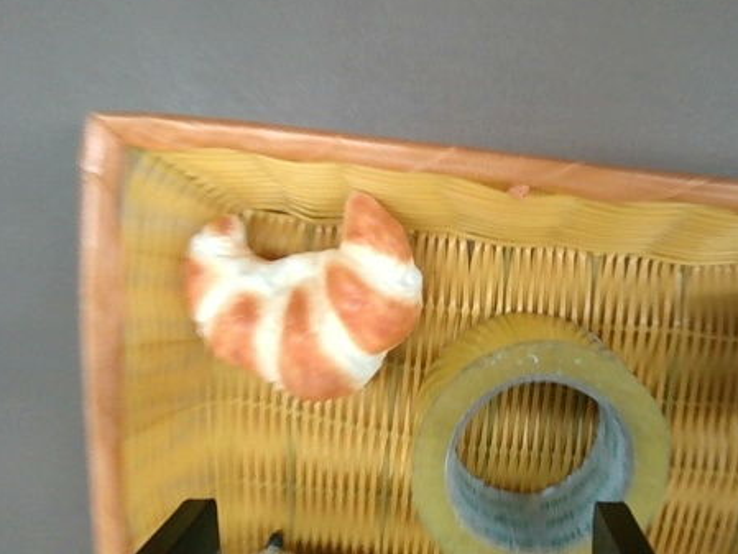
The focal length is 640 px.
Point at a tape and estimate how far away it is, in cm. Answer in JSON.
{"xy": [523, 538], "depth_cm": 29.2}
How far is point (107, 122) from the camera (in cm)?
23.4
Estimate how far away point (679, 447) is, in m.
0.321
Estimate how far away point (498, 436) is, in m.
0.322
